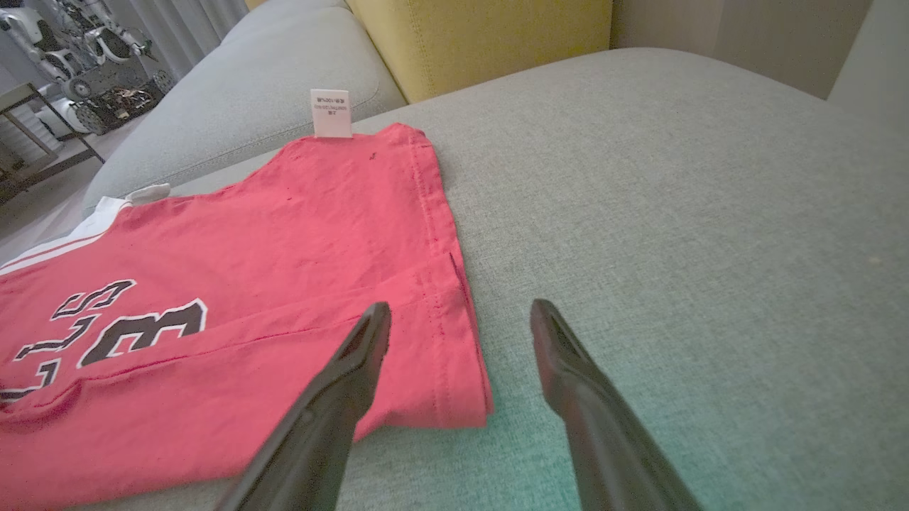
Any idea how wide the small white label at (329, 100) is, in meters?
about 0.026 m

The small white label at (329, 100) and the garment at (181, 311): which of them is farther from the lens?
the small white label

